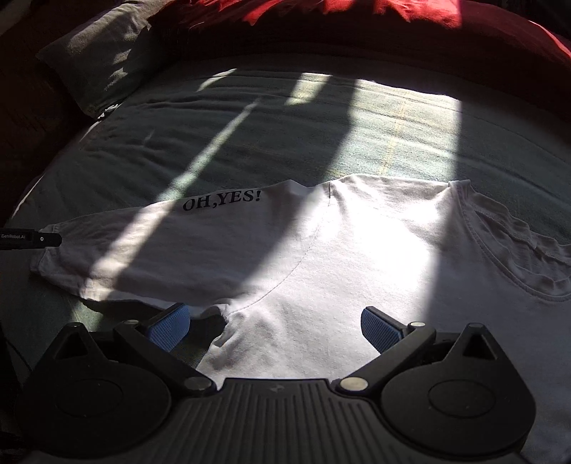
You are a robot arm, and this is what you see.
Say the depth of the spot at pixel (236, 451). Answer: 0.037 metres
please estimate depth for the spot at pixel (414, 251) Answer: 0.198 metres
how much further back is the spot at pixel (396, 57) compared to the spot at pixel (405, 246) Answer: 0.176 metres
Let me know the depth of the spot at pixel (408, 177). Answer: 0.242 metres
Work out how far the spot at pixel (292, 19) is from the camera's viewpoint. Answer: 0.436 metres
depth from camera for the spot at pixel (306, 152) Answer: 0.295 metres
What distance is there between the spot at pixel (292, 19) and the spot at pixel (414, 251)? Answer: 0.570 metres
